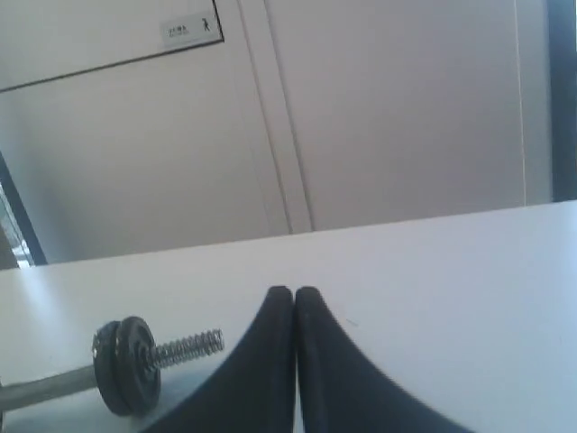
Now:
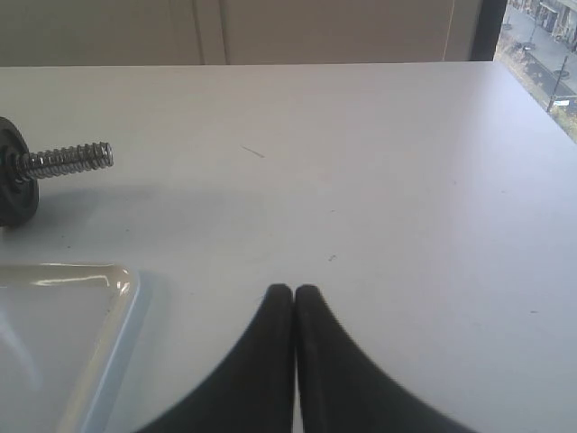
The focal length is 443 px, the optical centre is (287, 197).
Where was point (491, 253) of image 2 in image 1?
out of view
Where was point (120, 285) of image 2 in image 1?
out of view
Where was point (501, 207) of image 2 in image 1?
out of view
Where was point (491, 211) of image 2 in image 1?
out of view
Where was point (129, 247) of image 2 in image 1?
out of view
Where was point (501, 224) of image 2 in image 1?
out of view
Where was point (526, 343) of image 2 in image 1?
out of view
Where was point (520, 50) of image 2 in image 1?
out of view
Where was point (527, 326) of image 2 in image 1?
out of view
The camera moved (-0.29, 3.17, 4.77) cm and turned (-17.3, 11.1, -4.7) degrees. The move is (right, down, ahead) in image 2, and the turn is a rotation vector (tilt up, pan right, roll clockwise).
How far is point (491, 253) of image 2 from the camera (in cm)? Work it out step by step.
Match in image 1: out of view, so can't triangulate
Estimated depth ≈ 30.3 cm
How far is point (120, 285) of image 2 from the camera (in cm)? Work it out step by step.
Match in image 1: out of view, so can't triangulate
Estimated depth ≈ 27.7 cm
